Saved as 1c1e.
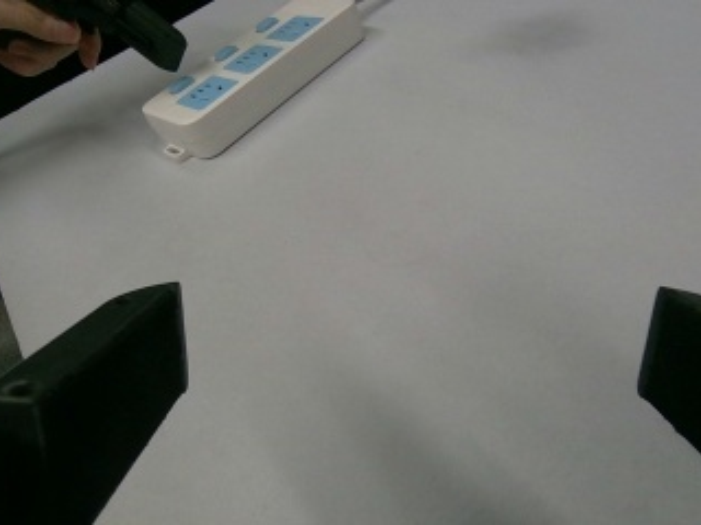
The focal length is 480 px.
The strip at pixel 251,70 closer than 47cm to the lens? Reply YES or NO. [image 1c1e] YES
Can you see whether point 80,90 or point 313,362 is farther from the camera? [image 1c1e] point 80,90
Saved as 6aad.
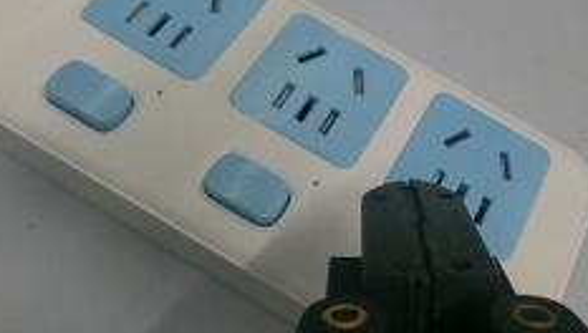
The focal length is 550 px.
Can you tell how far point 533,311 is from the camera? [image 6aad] 6.8cm
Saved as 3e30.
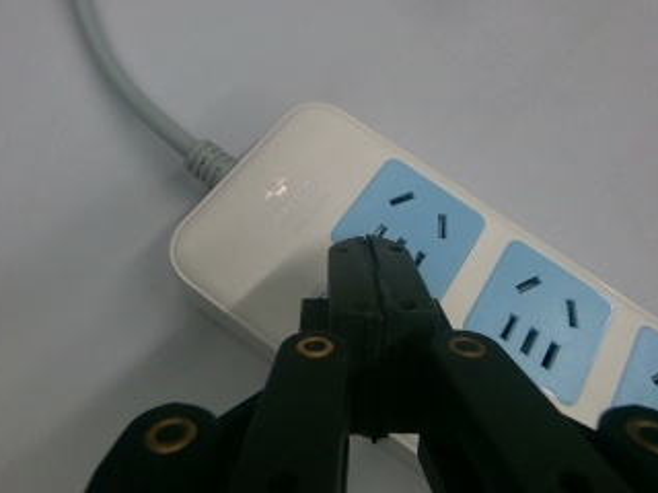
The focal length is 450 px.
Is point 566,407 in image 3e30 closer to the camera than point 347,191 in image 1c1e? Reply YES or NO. YES
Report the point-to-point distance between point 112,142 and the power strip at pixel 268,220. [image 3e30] 7.4cm
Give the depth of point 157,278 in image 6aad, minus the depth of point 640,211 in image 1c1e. -3.9cm
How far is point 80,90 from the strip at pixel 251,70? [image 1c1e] 27.2cm
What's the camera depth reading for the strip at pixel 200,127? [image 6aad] 13.1cm
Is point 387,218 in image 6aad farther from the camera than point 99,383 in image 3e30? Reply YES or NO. NO
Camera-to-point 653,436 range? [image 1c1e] 13.4cm
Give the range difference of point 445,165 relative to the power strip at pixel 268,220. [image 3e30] 5.1cm
